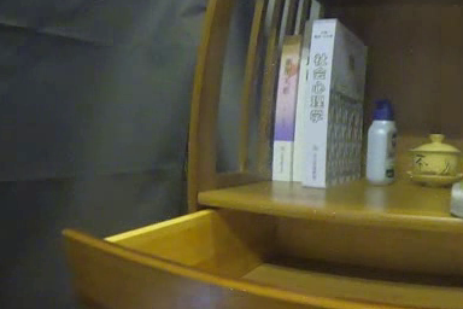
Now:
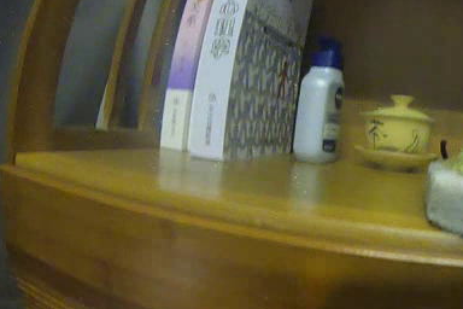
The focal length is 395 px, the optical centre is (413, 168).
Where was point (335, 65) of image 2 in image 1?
[389, 118]
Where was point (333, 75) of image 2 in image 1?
[389, 125]
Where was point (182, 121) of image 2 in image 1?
[288, 162]
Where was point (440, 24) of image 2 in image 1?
[462, 74]
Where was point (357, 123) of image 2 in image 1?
[408, 156]
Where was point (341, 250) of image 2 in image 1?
[410, 227]
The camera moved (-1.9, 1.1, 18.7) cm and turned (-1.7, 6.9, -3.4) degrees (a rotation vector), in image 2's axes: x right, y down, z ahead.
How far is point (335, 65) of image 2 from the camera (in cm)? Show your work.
Match in image 1: (389, 118)
Lens distortion: too large to triangulate
Estimated depth ≈ 36.3 cm
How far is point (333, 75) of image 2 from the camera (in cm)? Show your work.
Match in image 1: (389, 125)
Lens distortion: too large to triangulate
Estimated depth ≈ 35.9 cm
